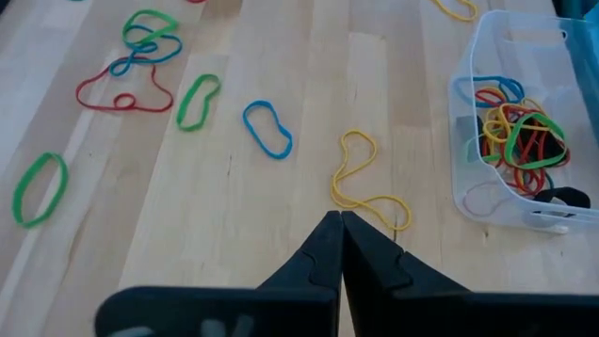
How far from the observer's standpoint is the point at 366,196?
0.29 metres

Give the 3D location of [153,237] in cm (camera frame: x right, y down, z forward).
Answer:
(-13.0, 6.2, 27.2)

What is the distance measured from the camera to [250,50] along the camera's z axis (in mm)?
365

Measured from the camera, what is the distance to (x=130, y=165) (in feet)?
0.98

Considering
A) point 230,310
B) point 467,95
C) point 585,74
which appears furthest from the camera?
point 585,74

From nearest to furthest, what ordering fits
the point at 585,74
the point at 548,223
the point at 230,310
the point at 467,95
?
the point at 230,310, the point at 548,223, the point at 467,95, the point at 585,74

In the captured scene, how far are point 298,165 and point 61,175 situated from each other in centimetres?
22.9

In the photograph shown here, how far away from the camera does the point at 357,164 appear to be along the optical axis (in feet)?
1.01

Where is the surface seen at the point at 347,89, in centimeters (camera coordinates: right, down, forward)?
(5.4, -8.9, 34.6)

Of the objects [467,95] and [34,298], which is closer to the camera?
[34,298]

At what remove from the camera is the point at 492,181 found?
11.83 inches

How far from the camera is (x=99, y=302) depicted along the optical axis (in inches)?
9.83

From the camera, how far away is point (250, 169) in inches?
11.90

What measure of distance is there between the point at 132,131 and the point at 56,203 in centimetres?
9.5

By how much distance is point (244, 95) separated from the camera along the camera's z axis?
0.34 metres

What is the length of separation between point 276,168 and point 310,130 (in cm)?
5.7

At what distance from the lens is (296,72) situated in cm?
35.4

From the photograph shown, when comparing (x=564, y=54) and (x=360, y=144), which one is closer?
(x=360, y=144)

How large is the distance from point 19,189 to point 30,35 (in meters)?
0.20

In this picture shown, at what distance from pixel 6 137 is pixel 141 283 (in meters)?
0.21

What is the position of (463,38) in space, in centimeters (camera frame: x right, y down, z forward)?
(21.0, -16.6, 38.5)

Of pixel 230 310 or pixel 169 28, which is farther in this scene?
pixel 169 28

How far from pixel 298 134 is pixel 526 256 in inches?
9.67
